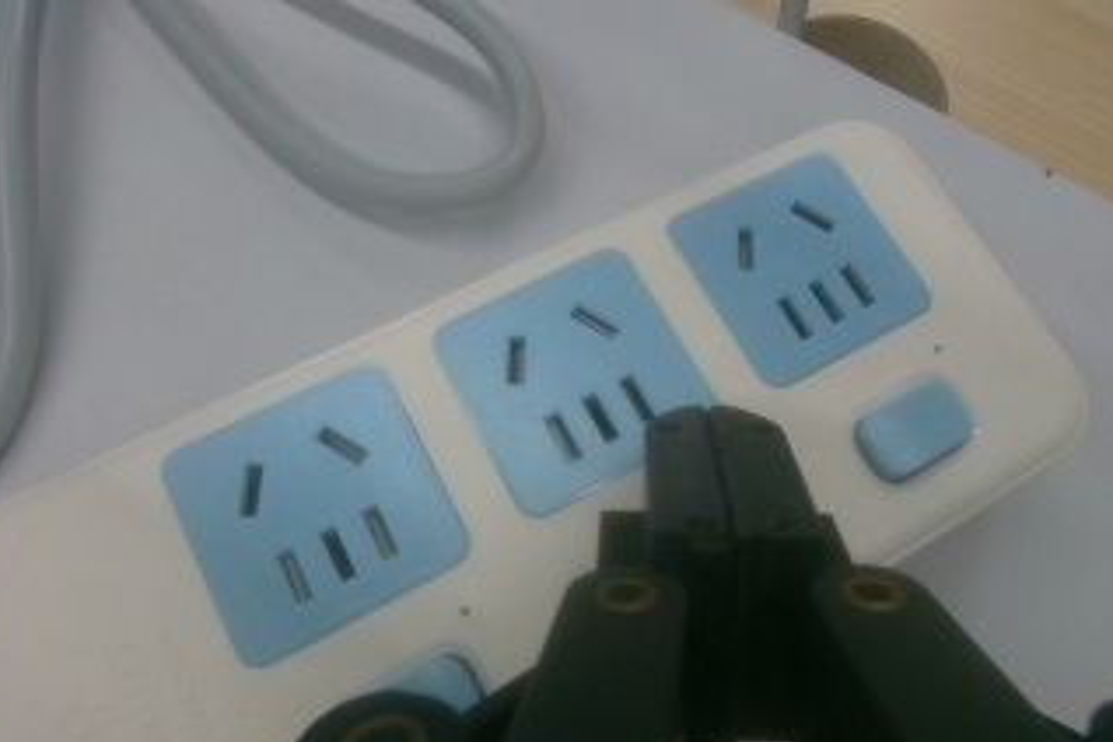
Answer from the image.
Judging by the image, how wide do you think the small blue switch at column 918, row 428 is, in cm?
1.2
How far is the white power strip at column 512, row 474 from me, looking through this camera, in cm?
11.1
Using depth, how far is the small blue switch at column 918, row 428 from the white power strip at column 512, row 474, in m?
0.062
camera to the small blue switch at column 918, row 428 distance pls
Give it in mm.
117
